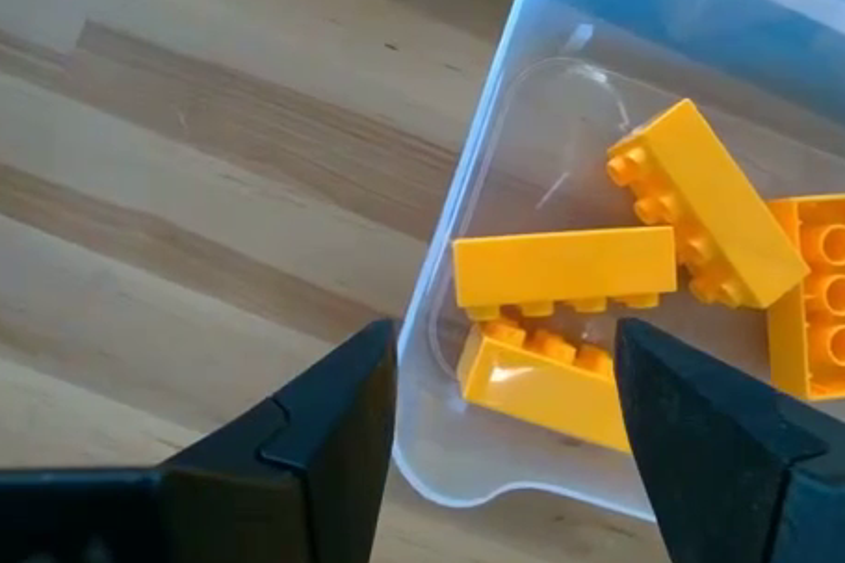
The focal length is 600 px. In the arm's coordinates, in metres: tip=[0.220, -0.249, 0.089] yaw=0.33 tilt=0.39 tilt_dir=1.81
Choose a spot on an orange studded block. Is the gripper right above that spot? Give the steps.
Orange studded block: pixel (541, 379)
Spot straight below the gripper: (482, 314)
Error right in the picture ≈ 0.017 m
Error up in the picture ≈ -0.018 m
Picture right, in the arm's axes = (cos(yaw), sin(yaw)) = (cos(0.33), sin(0.33)) = (0.946, 0.324)
Picture up, in the arm's axes = (-sin(yaw), cos(yaw)) = (-0.324, 0.946)
Move = error right × picture right + error up × picture up = 0.017 × (0.946, 0.324) + (-0.018) × (-0.324, 0.946) = (0.022, -0.012) m
New position = tip + move = (0.220, -0.249) + (0.022, -0.012) = (0.242, -0.261) m
Length of the move = √(0.022² + (-0.012)²) = 0.025 m
Lined up (within 0.02 m)? 0.025 ≥ 0.02, so no
